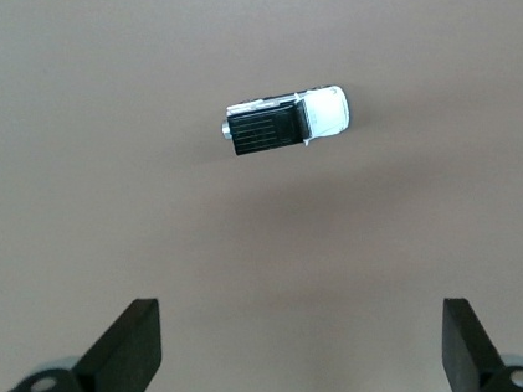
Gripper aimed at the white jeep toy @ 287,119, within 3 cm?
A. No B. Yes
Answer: A.
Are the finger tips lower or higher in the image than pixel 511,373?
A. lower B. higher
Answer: B.
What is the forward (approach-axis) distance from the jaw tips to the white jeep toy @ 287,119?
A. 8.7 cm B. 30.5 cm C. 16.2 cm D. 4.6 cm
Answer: B.
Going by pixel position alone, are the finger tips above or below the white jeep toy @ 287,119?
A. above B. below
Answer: B.
